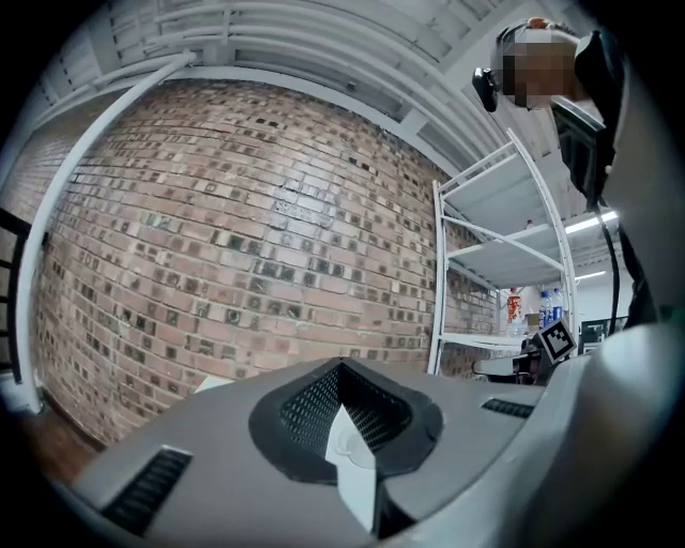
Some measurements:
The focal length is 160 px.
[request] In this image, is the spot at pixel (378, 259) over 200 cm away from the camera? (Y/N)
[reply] N.
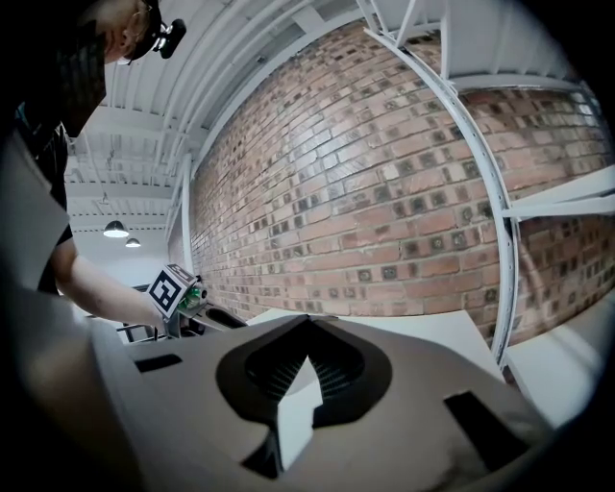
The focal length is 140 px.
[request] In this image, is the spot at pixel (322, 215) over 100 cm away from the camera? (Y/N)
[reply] N.
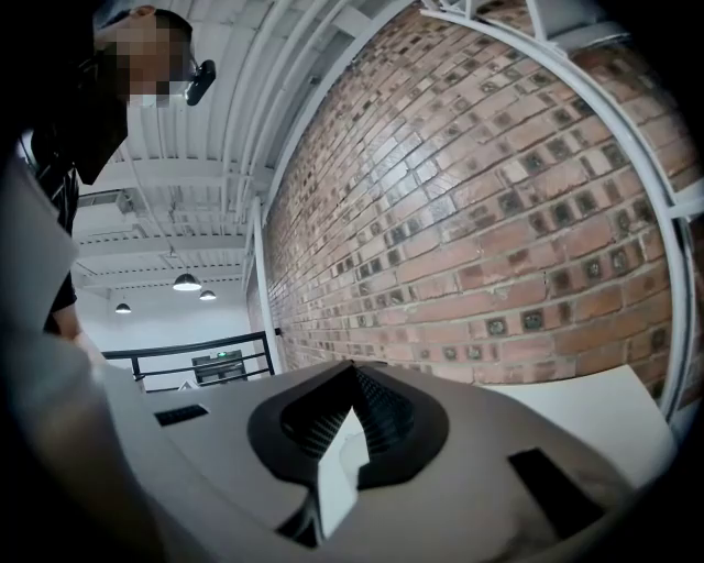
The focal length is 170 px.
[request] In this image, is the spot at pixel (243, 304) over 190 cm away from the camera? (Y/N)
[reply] Y.
